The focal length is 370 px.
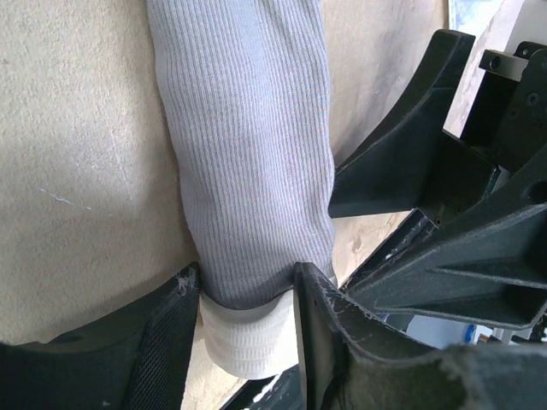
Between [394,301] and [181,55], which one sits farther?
[394,301]

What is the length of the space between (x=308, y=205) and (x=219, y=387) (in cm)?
11.5

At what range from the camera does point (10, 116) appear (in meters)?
0.10

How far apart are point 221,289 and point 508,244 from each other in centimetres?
11.6

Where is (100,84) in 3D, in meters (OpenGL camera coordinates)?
(-0.053, 0.037, -0.112)

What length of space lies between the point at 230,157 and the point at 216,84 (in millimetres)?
25

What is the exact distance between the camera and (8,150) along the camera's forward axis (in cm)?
9.8

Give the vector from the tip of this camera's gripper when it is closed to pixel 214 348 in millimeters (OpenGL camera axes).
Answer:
(-18, -35, -9)

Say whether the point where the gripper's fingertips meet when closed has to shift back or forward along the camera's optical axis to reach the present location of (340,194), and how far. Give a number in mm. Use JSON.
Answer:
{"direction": "forward", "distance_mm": 54}

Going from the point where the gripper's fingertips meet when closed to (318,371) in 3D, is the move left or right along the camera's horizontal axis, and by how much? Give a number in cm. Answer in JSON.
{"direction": "right", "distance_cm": 2.1}

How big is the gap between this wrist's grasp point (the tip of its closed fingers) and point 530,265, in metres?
0.11

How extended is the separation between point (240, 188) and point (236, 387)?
132 mm

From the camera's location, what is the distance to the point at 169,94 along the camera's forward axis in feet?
0.40

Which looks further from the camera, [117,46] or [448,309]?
[448,309]

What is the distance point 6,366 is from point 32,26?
9.0 cm

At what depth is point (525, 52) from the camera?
0.556 ft

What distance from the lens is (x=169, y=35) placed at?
0.378 ft

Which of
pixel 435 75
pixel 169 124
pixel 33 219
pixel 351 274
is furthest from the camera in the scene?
pixel 351 274

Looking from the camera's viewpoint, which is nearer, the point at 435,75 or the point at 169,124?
the point at 169,124

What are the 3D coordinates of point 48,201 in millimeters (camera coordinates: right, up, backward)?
(-67, 1, -109)

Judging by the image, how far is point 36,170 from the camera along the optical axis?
0.10 meters

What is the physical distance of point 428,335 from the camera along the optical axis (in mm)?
496

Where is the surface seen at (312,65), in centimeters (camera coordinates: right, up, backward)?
(1.5, 5.3, -14.1)

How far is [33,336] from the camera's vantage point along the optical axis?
4.53 inches

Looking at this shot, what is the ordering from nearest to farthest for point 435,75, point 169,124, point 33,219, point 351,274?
1. point 33,219
2. point 169,124
3. point 435,75
4. point 351,274

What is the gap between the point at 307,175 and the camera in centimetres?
14.9

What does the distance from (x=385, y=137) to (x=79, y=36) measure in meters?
0.14
